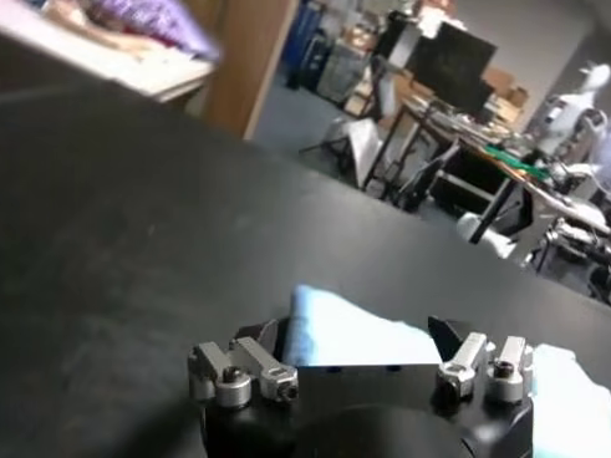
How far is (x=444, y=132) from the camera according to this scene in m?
2.229

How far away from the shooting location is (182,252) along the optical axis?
0.324 m

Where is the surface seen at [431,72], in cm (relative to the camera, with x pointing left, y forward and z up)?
(-65.1, 206.1, 80.6)

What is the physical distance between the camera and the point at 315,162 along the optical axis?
131.79 inches

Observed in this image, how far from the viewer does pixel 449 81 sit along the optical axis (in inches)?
79.43

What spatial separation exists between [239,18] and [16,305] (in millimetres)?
1052

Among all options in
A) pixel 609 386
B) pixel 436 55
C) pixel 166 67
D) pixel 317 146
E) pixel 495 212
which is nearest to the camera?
pixel 609 386

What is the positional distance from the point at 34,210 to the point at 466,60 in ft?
6.906

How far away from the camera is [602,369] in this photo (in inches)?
17.63

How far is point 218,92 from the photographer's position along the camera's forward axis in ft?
3.608

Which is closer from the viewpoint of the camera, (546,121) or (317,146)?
(546,121)

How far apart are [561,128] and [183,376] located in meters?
2.906

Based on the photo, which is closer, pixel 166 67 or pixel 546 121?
pixel 166 67

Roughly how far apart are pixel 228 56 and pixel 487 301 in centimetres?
92.2

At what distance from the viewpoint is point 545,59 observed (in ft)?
18.972

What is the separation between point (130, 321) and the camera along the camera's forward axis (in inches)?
9.82

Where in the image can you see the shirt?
(570, 395)

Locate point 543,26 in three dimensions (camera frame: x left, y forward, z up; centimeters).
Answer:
(-347.9, 567.3, 295.9)
